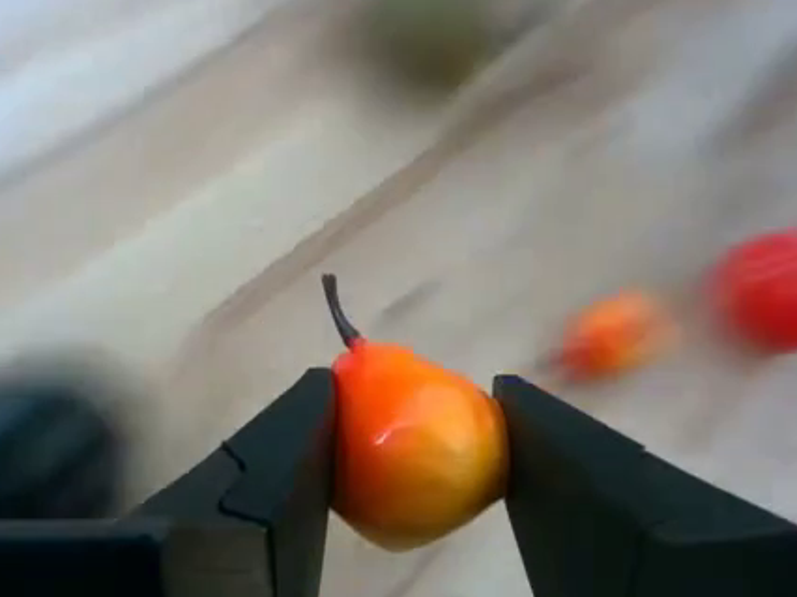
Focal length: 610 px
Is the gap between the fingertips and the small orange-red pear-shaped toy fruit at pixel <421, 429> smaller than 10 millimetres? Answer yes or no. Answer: No
